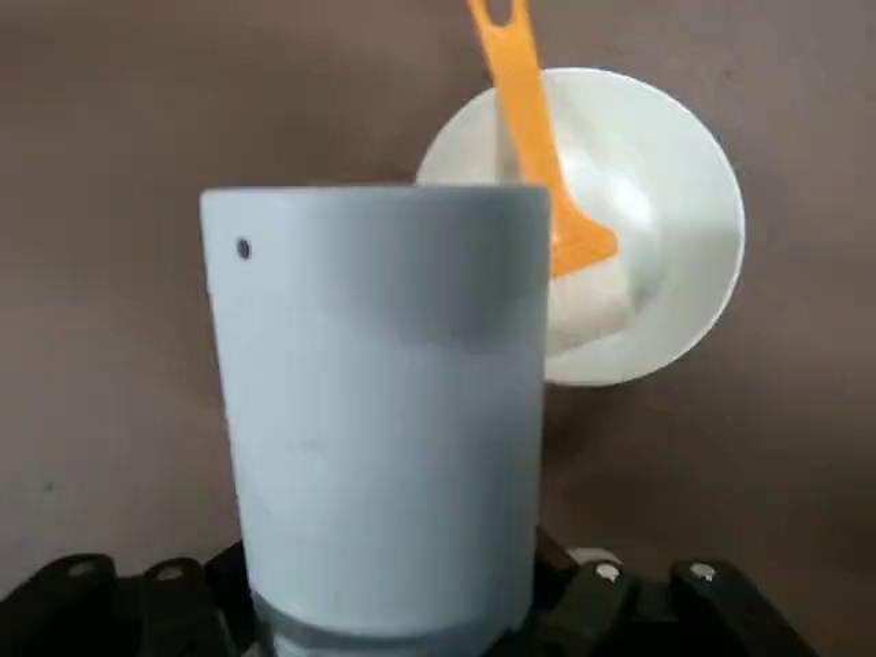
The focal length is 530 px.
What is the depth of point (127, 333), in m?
0.23
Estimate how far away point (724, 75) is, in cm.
24.5
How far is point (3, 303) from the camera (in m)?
0.24
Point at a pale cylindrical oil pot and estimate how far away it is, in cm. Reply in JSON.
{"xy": [383, 397], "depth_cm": 7.2}
